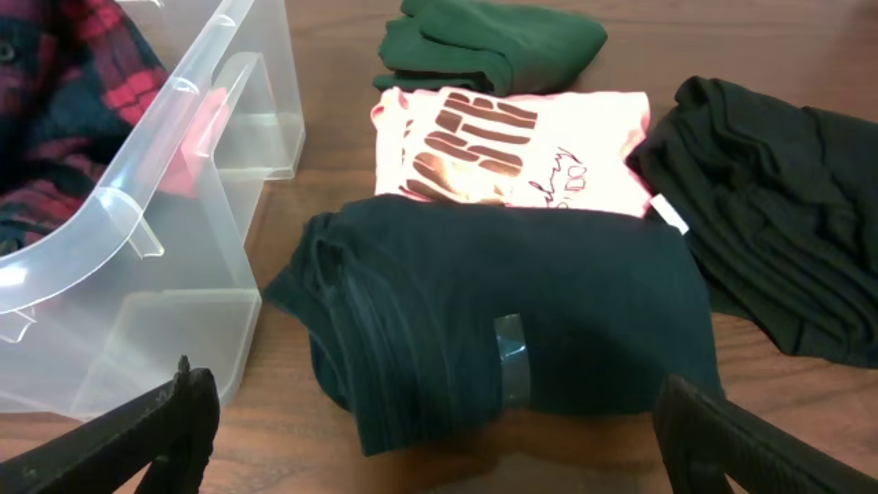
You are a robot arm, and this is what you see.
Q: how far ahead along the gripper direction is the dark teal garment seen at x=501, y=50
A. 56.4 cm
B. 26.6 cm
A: B
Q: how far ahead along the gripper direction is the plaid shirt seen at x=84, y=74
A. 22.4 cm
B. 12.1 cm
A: A
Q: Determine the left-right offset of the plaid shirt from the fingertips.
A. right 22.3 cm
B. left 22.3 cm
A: B
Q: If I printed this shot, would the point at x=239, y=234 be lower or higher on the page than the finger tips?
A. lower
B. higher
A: B
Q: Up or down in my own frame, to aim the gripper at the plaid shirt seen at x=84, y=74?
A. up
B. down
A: A
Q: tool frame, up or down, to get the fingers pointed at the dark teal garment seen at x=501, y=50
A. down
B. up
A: B
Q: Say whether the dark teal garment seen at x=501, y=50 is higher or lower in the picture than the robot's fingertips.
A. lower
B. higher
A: B
